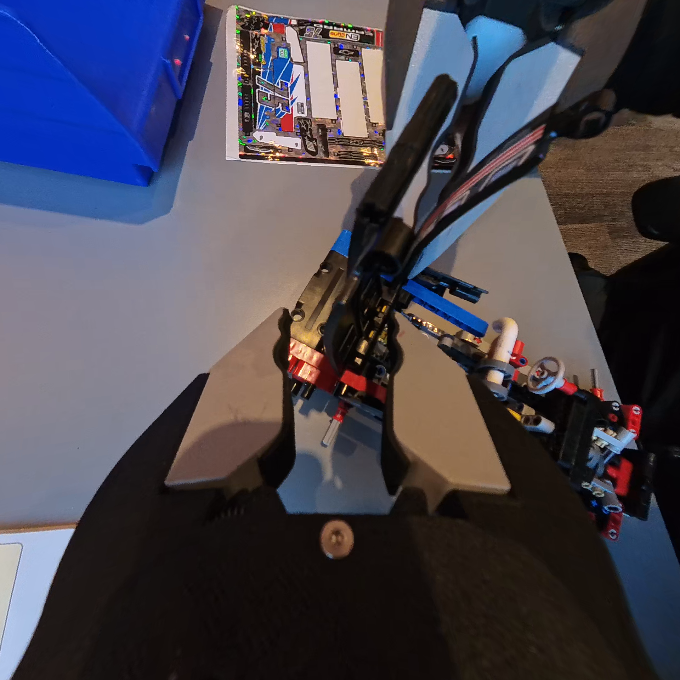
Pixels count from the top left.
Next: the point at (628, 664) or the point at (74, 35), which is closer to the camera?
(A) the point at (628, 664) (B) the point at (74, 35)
A
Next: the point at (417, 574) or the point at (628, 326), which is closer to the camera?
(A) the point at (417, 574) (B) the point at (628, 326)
A
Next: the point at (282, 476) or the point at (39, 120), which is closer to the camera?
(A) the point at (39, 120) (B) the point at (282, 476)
B
